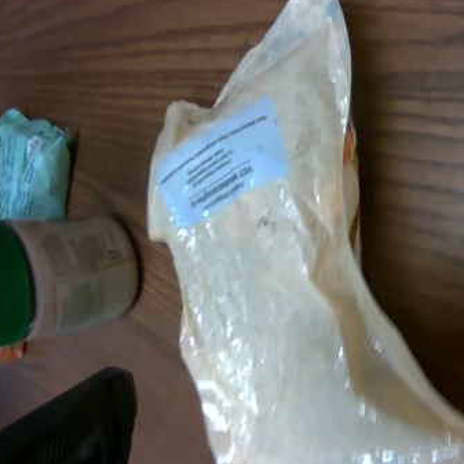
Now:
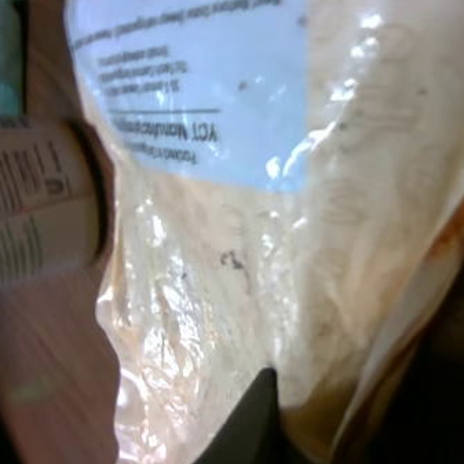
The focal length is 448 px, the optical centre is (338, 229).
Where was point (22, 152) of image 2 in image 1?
[93, 235]
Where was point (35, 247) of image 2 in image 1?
[101, 296]
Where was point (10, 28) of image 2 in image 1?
[65, 161]
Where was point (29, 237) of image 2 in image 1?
[99, 289]
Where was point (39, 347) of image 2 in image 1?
hidden
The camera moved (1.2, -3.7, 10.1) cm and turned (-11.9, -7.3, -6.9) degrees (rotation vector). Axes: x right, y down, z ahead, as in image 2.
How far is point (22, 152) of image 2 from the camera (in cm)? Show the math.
In image 1: (93, 235)
Lens distortion: small
With the camera's turn undone = (93, 235) rotated by (11.9, 7.3, 6.9) degrees = (164, 118)
Disparity in x = 164 - 22 = 142 px
Pixels from centre = 164 - 338 = -174 px
Depth = (focal length * move right - pixels from centre * move ahead) / disparity = (448 * 1.2 - (-174) * 10.1) / 142 = (537.6 - (-1757.4)) / 142 = 2295 / 142 = 16.2 cm
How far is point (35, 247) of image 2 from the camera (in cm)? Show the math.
In image 1: (101, 296)
Lens distortion: small
With the camera's turn undone = (101, 296) rotated by (11.9, 7.3, 6.9) degrees = (170, 177)
Disparity in x = 170 - 35 = 135 px
Pixels from centre = 170 - 338 = -168 px
Depth = (focal length * move right - pixels from centre * move ahead) / disparity = (448 * 1.2 - (-168) * 10.1) / 135 = (537.6 - (-1696.8)) / 135 = 2234.4 / 135 = 16.6 cm
